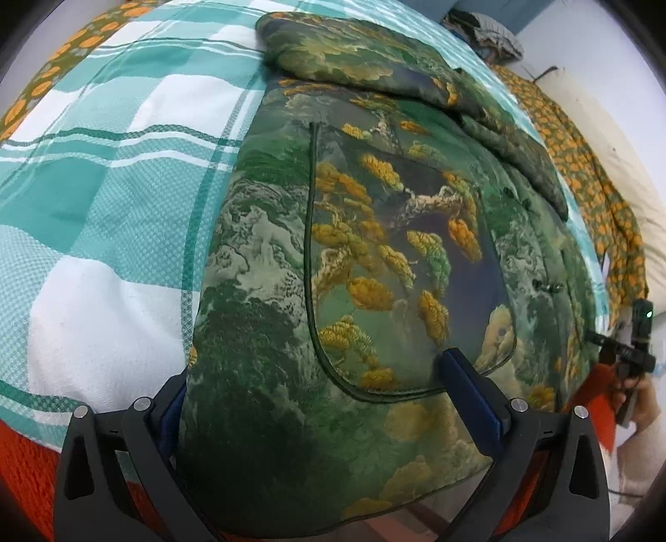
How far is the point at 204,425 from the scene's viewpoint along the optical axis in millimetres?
62

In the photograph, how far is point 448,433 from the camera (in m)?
0.09

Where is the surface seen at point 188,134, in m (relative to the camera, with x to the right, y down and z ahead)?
(-0.090, -0.090, 0.125)

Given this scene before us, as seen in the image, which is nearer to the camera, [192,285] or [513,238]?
[192,285]

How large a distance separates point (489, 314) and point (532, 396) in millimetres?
85

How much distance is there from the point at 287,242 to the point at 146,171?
0.10m

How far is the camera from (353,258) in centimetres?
10.6

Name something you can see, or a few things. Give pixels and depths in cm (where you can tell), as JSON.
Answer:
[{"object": "teal checked blanket", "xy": [104, 174]}, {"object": "green brocade jacket", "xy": [375, 258], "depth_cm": 11.2}]

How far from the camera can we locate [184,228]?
0.11 meters

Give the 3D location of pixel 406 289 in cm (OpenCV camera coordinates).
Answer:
(3.4, 0.5, 11.3)

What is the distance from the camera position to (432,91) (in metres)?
0.19

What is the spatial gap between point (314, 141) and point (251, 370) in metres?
0.11

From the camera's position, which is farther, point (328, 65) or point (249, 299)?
point (328, 65)

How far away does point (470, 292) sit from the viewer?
0.13 m

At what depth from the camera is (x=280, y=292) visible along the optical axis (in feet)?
0.29

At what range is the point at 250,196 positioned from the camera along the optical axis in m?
0.10

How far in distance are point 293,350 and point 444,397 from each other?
73mm

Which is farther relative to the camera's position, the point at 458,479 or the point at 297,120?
the point at 297,120
